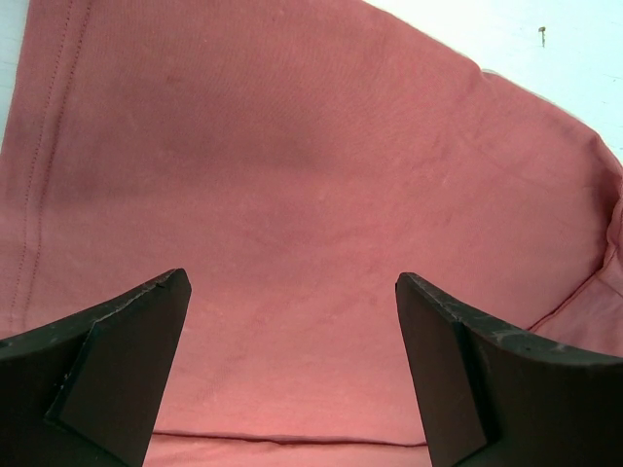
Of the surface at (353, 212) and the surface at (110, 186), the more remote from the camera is the surface at (353, 212).
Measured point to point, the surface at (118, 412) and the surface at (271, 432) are 20.8 cm apart.
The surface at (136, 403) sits 10.8 cm from the camera.
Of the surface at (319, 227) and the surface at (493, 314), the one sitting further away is the surface at (493, 314).
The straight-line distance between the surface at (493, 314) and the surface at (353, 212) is 13.9 cm.
